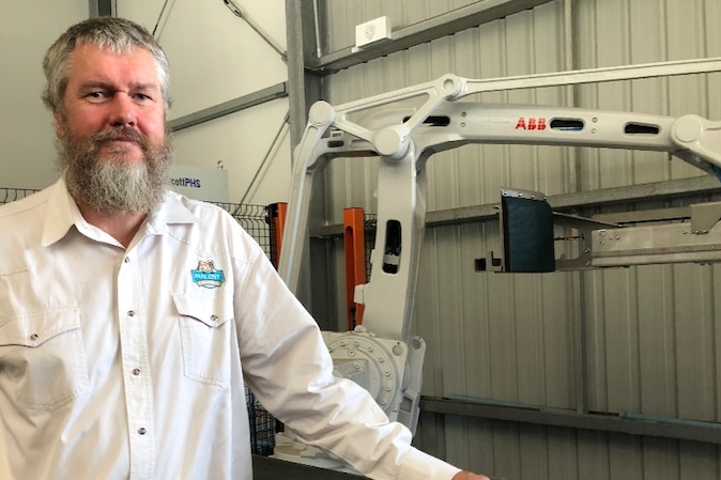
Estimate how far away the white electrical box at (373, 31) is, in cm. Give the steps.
Opposite edges: (355, 37), (391, 26)
True size ≈ 20.2 cm
Size in pixels = √((391 − 355)² + (37 − 26)²) = 38 px
Focal length ≈ 660 px
Distance from the camera = focal length × true size ÷ size in pixels = 660 × 20.2 ÷ 38 = 350.8 cm
